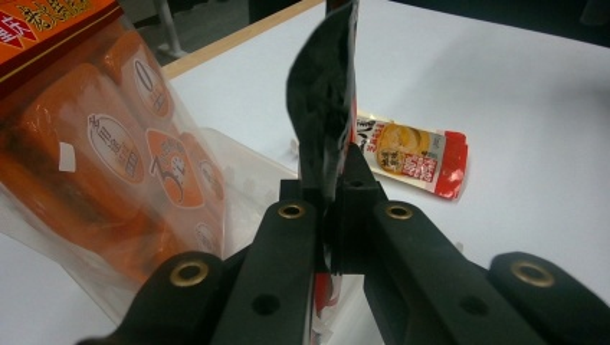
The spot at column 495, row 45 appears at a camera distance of 0.506 metres.
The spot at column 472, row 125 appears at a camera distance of 0.364 metres.
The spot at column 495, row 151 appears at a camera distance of 0.333 metres.
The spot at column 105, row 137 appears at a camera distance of 0.134 metres.
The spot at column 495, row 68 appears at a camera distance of 0.456 metres.
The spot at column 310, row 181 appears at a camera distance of 0.084 metres.
